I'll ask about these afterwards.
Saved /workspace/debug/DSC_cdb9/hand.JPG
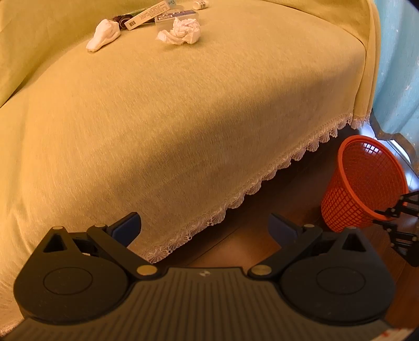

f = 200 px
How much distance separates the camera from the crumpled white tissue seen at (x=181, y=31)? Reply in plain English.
Looks like 0.239 metres.
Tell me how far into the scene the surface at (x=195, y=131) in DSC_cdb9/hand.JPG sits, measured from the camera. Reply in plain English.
Close to 0.213 metres.
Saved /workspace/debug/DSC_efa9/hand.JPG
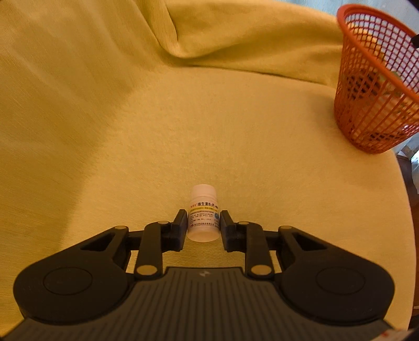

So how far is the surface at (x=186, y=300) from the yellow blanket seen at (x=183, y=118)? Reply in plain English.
About 0.227 metres.
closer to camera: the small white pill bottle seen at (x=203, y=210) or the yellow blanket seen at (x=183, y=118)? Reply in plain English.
the small white pill bottle
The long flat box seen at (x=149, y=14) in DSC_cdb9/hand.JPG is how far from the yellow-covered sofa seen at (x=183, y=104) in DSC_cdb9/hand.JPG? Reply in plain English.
The distance is about 0.308 metres.
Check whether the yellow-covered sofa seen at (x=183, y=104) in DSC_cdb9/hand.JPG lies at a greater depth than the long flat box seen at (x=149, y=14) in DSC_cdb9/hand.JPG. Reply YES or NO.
NO.
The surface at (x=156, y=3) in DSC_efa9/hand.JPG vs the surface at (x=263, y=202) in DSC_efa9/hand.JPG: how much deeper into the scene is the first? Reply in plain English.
The surface at (x=156, y=3) in DSC_efa9/hand.JPG is farther by 0.110 metres.
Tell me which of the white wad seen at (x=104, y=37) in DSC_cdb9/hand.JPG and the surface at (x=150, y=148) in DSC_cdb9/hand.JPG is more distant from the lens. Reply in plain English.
The farther one is the white wad seen at (x=104, y=37) in DSC_cdb9/hand.JPG.
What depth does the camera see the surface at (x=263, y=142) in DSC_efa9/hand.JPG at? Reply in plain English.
The depth is 0.219 metres.
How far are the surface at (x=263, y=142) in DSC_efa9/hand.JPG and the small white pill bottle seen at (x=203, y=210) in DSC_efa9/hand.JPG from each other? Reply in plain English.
About 0.123 metres.
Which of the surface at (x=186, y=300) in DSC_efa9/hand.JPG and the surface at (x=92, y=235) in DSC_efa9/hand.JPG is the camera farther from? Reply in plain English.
The surface at (x=92, y=235) in DSC_efa9/hand.JPG is deeper.
